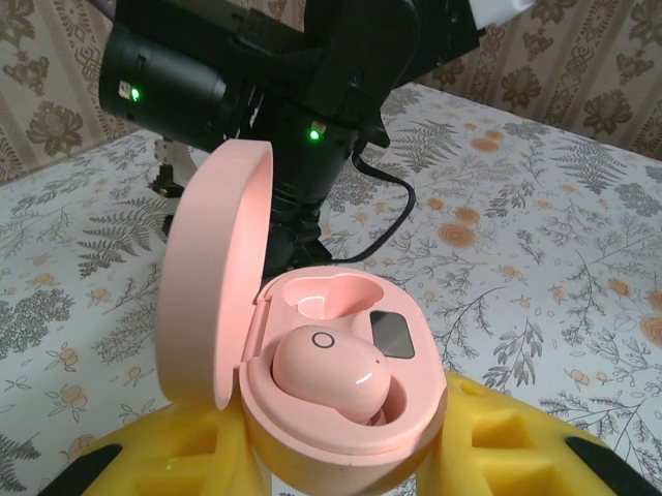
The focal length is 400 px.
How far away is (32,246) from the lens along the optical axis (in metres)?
0.393

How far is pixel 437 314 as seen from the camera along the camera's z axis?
358mm

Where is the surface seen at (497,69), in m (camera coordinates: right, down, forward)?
(0.285, -0.315, 0.702)

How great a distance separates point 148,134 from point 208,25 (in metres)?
0.443

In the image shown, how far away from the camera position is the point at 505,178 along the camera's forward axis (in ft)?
1.715

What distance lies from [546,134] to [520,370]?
440 mm

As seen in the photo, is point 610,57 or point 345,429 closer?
point 345,429

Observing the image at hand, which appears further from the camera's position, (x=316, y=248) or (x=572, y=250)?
(x=572, y=250)

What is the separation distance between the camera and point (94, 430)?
0.893 ft

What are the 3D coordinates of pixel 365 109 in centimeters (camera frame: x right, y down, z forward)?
(1.4, -6.2, 17.7)

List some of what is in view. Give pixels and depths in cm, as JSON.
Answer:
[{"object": "open case", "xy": [310, 341], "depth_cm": 7.1}, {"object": "seated earbud", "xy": [329, 374], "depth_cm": 6.7}, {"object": "small dark grey screen", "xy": [392, 334], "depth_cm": 8.6}]

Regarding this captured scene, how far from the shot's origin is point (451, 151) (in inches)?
22.24

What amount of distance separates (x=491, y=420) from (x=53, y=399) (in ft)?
1.067

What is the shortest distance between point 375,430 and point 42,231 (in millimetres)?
463

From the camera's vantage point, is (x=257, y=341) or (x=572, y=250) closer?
(x=257, y=341)

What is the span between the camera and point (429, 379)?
0.245ft

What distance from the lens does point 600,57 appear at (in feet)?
1.982

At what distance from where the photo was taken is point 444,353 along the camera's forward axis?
0.329m
